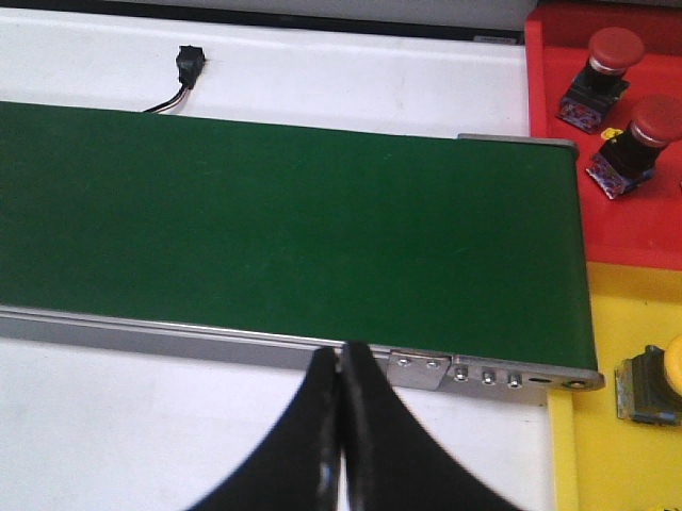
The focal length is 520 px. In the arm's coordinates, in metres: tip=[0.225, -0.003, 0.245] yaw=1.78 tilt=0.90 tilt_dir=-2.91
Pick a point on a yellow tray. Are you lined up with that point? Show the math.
Yellow tray: pixel (614, 463)
Going straight down, the gripper lands at: (358, 483)
Offset right in the image ≈ 0.154 m
Offset up in the image ≈ 0.017 m
Image right, in the arm's axes = (cos(yaw), sin(yaw)) = (cos(1.78), sin(1.78)) = (-0.208, 0.978)
Image up, in the arm's axes = (-sin(yaw), cos(yaw)) = (-0.978, -0.208)
Move = offset right × image right + offset up × image up = 0.154 × (-0.208, 0.978) + 0.017 × (-0.978, -0.208) = (-0.049, 0.147) m
Target = tip + move = (0.225, -0.003) + (-0.049, 0.147) = (0.176, 0.144) m
Length of the move = √((-0.049)² + 0.147²) = 0.155 m
Lined up (within 0.02 m)? 0.155 ≥ 0.02, so no
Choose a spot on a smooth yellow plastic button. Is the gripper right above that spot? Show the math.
Smooth yellow plastic button: pixel (674, 353)
Going straight down, the gripper lands at: (358, 483)
Offset right in the image ≈ 0.166 m
Offset up in the image ≈ 0.059 m
Image right, in the arm's axes = (cos(yaw), sin(yaw)) = (cos(1.78), sin(1.78)) = (-0.208, 0.978)
Image up, in the arm's axes = (-sin(yaw), cos(yaw)) = (-0.978, -0.208)
Move = offset right × image right + offset up × image up = 0.166 × (-0.208, 0.978) + 0.059 × (-0.978, -0.208) = (-0.092, 0.150) m
Target = tip + move = (0.225, -0.003) + (-0.092, 0.150) = (0.133, 0.147) m
Length of the move = √((-0.092)² + 0.150²) = 0.176 m
Lined up (within 0.02 m)? 0.176 ≥ 0.02, so no
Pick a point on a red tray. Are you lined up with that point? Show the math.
Red tray: pixel (633, 229)
Going straight down, the gripper lands at: (358, 483)
Offset right in the image ≈ 0.208 m
Offset up in the image ≈ 0.178 m
Image right, in the arm's axes = (cos(yaw), sin(yaw)) = (cos(1.78), sin(1.78)) = (-0.208, 0.978)
Image up, in the arm's axes = (-sin(yaw), cos(yaw)) = (-0.978, -0.208)
Move = offset right × image right + offset up × image up = 0.208 × (-0.208, 0.978) + 0.178 × (-0.978, -0.208) = (-0.217, 0.166) m
Target = tip + move = (0.225, -0.003) + (-0.217, 0.166) = (0.008, 0.163) m
Length of the move = √((-0.217)² + 0.166²) = 0.273 m
Lined up (within 0.02 m)? 0.273 ≥ 0.02, so no
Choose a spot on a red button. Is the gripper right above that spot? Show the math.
Red button: pixel (616, 47)
Going straight down, the gripper lands at: (358, 483)
Offset right in the image ≈ 0.192 m
Offset up in the image ≈ 0.281 m
Image right, in the arm's axes = (cos(yaw), sin(yaw)) = (cos(1.78), sin(1.78)) = (-0.208, 0.978)
Image up, in the arm's axes = (-sin(yaw), cos(yaw)) = (-0.978, -0.208)
Move = offset right × image right + offset up × image up = 0.192 × (-0.208, 0.978) + 0.281 × (-0.978, -0.208) = (-0.315, 0.129) m
Target = tip + move = (0.225, -0.003) + (-0.315, 0.129) = (-0.090, 0.126) m
Length of the move = √((-0.315)² + 0.129²) = 0.340 m
Lined up (within 0.02 m)? 0.340 ≥ 0.02, so no
